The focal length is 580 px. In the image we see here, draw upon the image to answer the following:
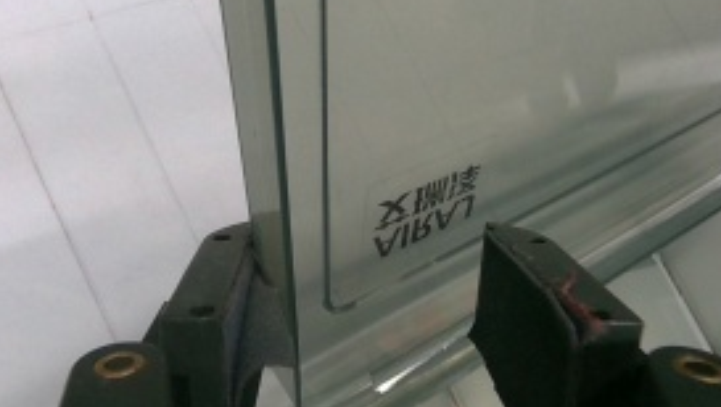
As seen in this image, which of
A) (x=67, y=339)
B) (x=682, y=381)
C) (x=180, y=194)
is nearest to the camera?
(x=682, y=381)

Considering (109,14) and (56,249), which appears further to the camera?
(109,14)

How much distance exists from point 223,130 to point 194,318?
105 mm

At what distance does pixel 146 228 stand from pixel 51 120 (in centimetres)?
4.0

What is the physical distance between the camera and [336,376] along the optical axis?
0.111 meters

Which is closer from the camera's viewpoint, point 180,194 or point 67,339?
point 67,339

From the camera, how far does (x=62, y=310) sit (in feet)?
0.458

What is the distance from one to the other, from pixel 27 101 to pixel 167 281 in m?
0.063

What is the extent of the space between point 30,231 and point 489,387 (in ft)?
0.445

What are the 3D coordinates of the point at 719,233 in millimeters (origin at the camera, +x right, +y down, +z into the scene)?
(111, 10, 186)

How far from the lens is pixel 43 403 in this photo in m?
0.132

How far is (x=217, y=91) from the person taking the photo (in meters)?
0.172

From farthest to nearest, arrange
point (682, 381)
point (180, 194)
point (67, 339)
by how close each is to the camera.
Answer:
point (180, 194) → point (67, 339) → point (682, 381)

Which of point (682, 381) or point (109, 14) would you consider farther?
point (109, 14)

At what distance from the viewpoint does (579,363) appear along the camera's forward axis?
0.073 meters

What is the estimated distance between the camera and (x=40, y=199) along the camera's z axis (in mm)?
146

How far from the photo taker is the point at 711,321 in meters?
0.200

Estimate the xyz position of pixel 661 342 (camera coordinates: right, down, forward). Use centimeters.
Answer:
(10.0, 4.7, 19.6)

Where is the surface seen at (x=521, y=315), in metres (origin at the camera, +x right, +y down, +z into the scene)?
(0.024, 0.017, 0.088)

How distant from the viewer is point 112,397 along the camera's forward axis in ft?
0.198

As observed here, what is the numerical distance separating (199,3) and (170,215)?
0.069m

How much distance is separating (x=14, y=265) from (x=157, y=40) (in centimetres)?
7.7

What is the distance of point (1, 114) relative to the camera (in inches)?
5.87
